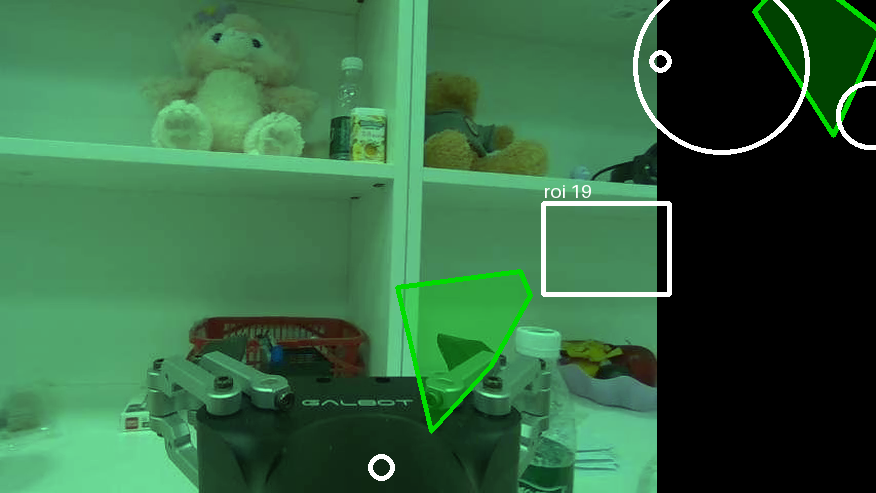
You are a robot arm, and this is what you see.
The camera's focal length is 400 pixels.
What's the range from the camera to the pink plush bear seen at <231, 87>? About 22.5 inches.
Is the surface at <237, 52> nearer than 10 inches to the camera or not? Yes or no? No.
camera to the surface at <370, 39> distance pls About 25.0 inches.
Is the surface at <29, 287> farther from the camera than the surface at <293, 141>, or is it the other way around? The surface at <29, 287>.
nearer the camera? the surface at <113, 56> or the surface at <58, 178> The surface at <58, 178>.
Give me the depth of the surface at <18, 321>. About 25.5 inches.
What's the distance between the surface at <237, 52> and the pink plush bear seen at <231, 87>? About 2.2 inches.
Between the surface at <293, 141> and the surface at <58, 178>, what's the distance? About 13.8 inches.
